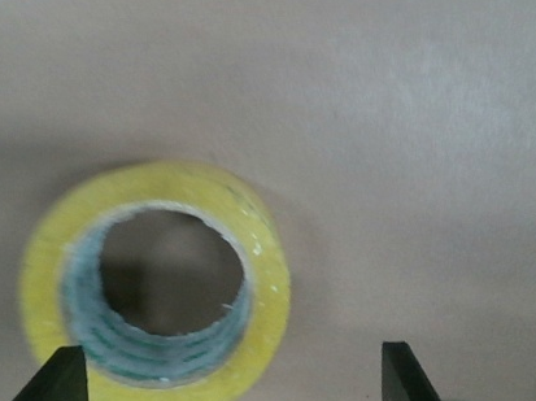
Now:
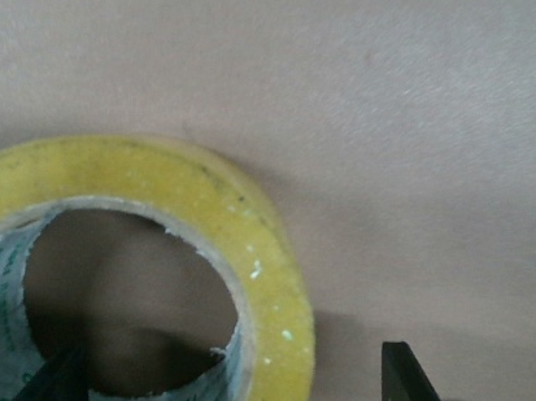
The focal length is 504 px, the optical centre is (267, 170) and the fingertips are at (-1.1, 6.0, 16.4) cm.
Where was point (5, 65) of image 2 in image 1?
[94, 107]
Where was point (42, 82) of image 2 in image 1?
[118, 119]
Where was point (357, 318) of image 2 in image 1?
[321, 282]
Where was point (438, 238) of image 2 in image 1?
[378, 236]
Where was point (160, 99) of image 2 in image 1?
[195, 135]
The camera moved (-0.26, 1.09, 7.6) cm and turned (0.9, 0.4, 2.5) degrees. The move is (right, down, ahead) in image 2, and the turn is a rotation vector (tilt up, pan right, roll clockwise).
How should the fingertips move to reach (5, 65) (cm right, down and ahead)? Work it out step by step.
In image 1: (94, 107)
Lens distortion: small
With the camera's turn undone = (94, 107) rotated by (-0.9, -0.4, -2.5) degrees = (88, 123)
Disparity in x = 88 - 5 = 83 px
Pixels from centre = 88 - 267 = -179 px
Depth = (focal length * move right - pixels from centre * move ahead) / disparity = (504 * (-0.26) - (-179) * 7.6) / 83 = (-131.04 - (-1360.4)) / 83 = 1229.36 / 83 = 14.8 cm
Right of the camera = (x - centre x) * depth / focal length = (5 - 267) * 14.8 / 504 = -7.7 cm
Down from the camera = (y - centre y) * depth / focal length = (65 - 170) * 14.8 / 504 = -3.1 cm
Offset = (right, down, depth) - fingertips = (-7.7, -3.1, 14.8) - (-1.1, 6.0, 16.4) = (-6.6, -9.1, -1.6) cm
Between the fingers? no
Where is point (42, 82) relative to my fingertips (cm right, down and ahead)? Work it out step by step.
In image 1: (118, 119)
Lens distortion: small
With the camera's turn undone = (118, 119) rotated by (-0.9, -0.4, -2.5) degrees = (112, 134)
Disparity in x = 112 - 42 = 70 px
Pixels from centre = 112 - 267 = -155 px
Depth = (focal length * move right - pixels from centre * move ahead) / disparity = (504 * (-0.26) - (-155) * 7.6) / 70 = (-131.04 - (-1178)) / 70 = 1046.96 / 70 = 15.0 cm
Right of the camera = (x - centre x) * depth / focal length = (42 - 267) * 15.0 / 504 = -6.7 cm
Down from the camera = (y - centre y) * depth / focal length = (82 - 170) * 15.0 / 504 = -2.6 cm
Offset = (right, down, depth) - fingertips = (-6.7, -2.6, 15.0) - (-1.1, 6.0, 16.4) = (-5.6, -8.6, -1.4) cm
Between the fingers? no
